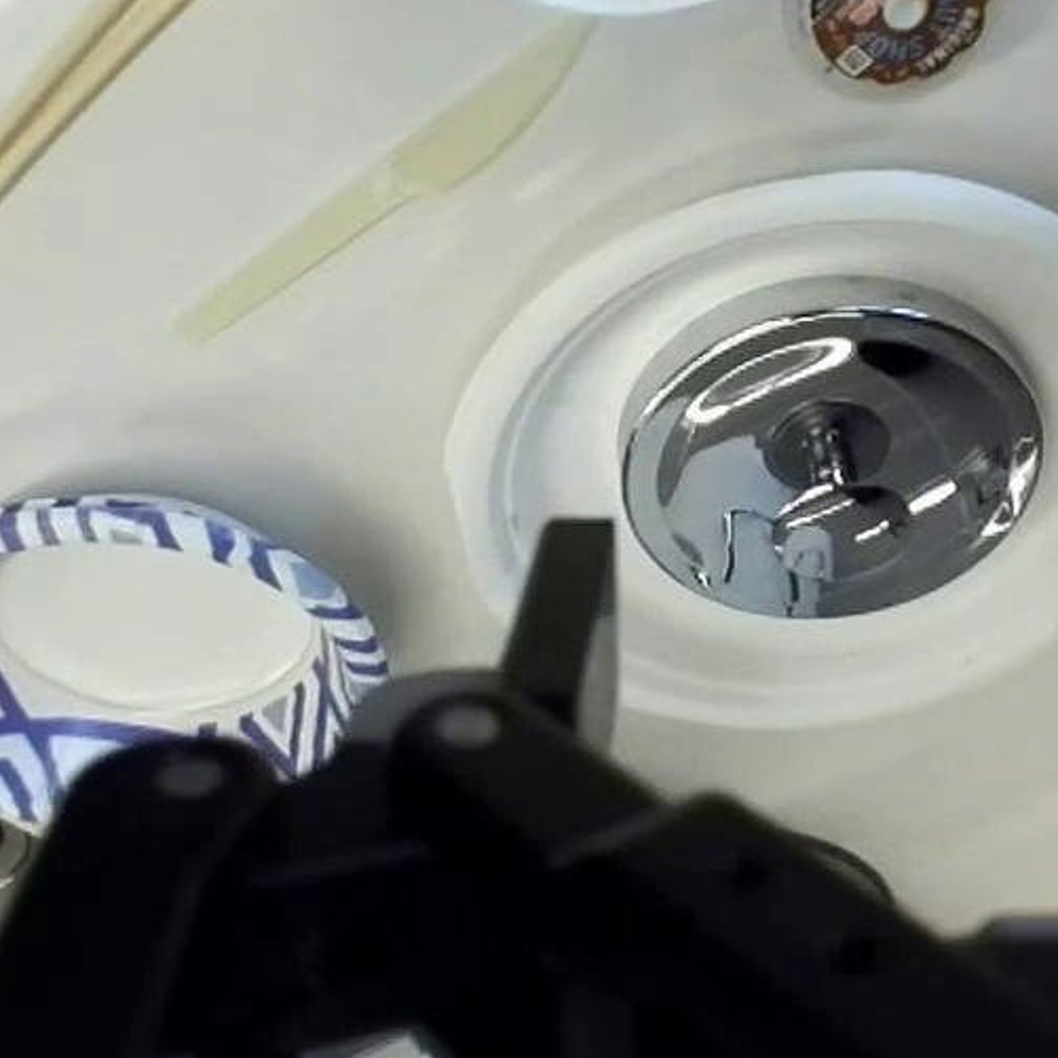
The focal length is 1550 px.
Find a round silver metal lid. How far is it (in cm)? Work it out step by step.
Position in the image: (833, 455)
Edges: (626, 448), (1040, 448)
Apparent size = 1040 - 626 = 414 px
Physical size ≈ 12.8 cm
Distance from the camera = focal length * physical size / apparent size = 1550 * 12.8 / 414 = 47.9 cm
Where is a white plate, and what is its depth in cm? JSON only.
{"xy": [729, 666], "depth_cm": 53.5}
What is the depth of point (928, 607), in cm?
52.5
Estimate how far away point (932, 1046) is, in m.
0.075
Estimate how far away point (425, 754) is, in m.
0.111
